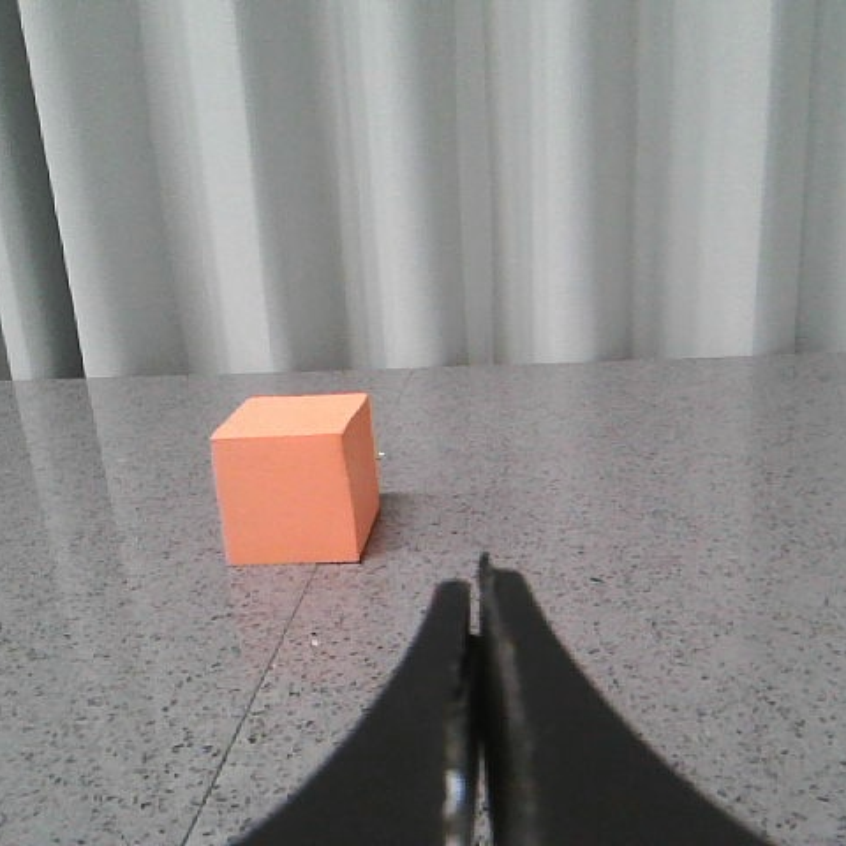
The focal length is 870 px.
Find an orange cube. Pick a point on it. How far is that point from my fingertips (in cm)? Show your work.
Where the fingertips would meet: pixel (487, 640), depth ≈ 11.7 cm
Orange cube: pixel (298, 476), depth ≈ 38.1 cm
Forward = object depth − fingertip depth = 38.1 − 11.7 = 26.4 cm
Right of the fingertips ≈ -7.6 cm
Down from the fingertips ≈ 0.1 cm
Straight-line distance = √(forward² + right² + down²) = √(26.4² + (-7.6)² + 0.1²) = 27.5 cm
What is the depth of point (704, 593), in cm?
35.0
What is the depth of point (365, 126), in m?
0.677
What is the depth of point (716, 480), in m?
0.458
